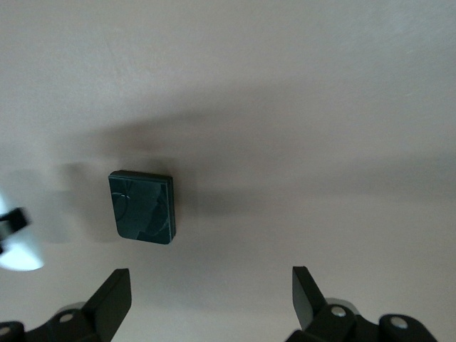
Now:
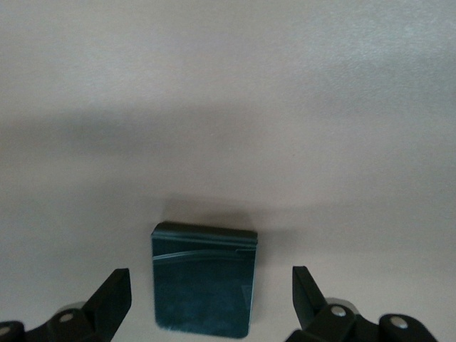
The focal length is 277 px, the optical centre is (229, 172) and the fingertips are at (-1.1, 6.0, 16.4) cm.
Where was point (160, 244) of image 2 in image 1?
[115, 182]
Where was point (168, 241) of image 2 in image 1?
[120, 180]
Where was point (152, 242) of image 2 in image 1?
[109, 181]
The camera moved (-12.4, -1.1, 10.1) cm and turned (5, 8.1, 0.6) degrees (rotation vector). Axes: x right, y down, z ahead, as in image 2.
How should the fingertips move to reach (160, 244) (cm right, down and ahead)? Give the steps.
Same point in image 1: (115, 182)
Lens distortion: small
Without the rotation = (115, 182) rotated by (-5, -8.1, -0.6) degrees = (65, 210)
Parallax in x = 65 - 160 = -95 px
Pixels from centre = 65 - 229 = -164 px
Depth = (focal length * move right - pixels from centre * move ahead) / parallax = (277 * (-12.4) - (-164) * 10.1) / (-95) = (-3434.8 - (-1656.4)) / (-95) = -1778.4 / (-95) = 18.7 cm
Right of the camera = (x - centre x) * depth / focal length = (160 - 229) * 18.7 / 277 = -4.7 cm
Down from the camera = (y - centre y) * depth / focal length = (244 - 172) * 18.7 / 277 = 4.9 cm
From the fingertips = (right, down, depth) - fingertips = (-4.7, 4.9, 18.7) - (-1.1, 6.0, 16.4) = (-3.6, -1.1, 2.3) cm
If I closed now, would that point be between the fingertips? no
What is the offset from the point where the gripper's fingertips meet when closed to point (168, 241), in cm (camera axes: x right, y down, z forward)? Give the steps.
Same point in image 1: (120, 180)
Lens distortion: small
Without the rotation = (120, 180) rotated by (-5, -8.1, -0.6) degrees = (71, 207)
Parallax in x = 71 - 168 = -97 px
Pixels from centre = 71 - 229 = -158 px
Depth = (focal length * move right - pixels from centre * move ahead) / parallax = (277 * (-12.4) - (-158) * 10.1) / (-97) = (-3434.8 - (-1595.8)) / (-97) = -1839 / (-97) = 19.0 cm
Right of the camera = (x - centre x) * depth / focal length = (168 - 229) * 19.0 / 277 = -4.2 cm
Down from the camera = (y - centre y) * depth / focal length = (241 - 172) * 19.0 / 277 = 4.7 cm
From the fingertips = (right, down, depth) - fingertips = (-4.2, 4.7, 19.0) - (-1.1, 6.0, 16.4) = (-3.1, -1.3, 2.6) cm
If I closed now, would that point be between the fingertips? no
